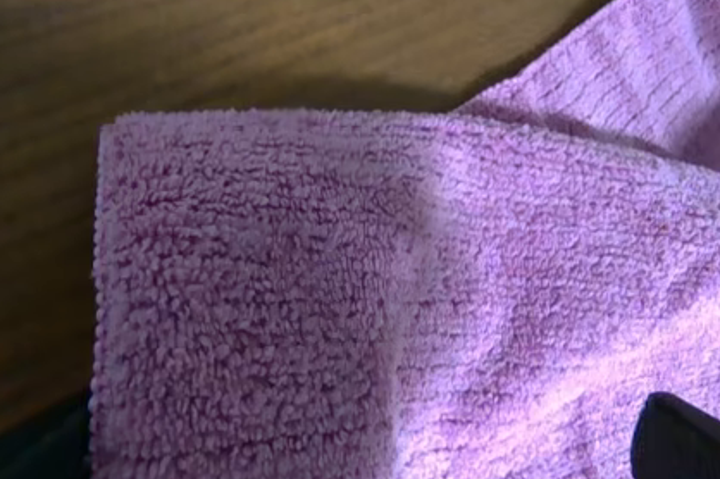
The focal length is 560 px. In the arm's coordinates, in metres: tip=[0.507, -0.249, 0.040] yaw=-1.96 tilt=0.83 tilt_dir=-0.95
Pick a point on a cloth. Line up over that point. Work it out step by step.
Cloth: at (412, 290)
Where the gripper would land: (358, 415)
Error right in the image ≈ 0.022 m
Error up in the image ≈ 0.024 m
Image right, in the arm's axes = (cos(yaw), sin(yaw)) = (cos(-1.96), sin(-1.96)) = (-0.379, -0.925)
Image up, in the arm's axes = (-sin(yaw), cos(yaw)) = (0.925, -0.379)
Move = error right × image right + error up × image up = 0.022 × (-0.379, -0.925) + 0.024 × (0.925, -0.379) = (0.014, -0.029) m
Target = tip + move = (0.507, -0.249) + (0.014, -0.029) = (0.521, -0.278) m
Distance to move = √(0.014² + (-0.029)²) = 0.032 m
Lined up before moving (within 0.02 m)? 0.032 ≥ 0.02, so no
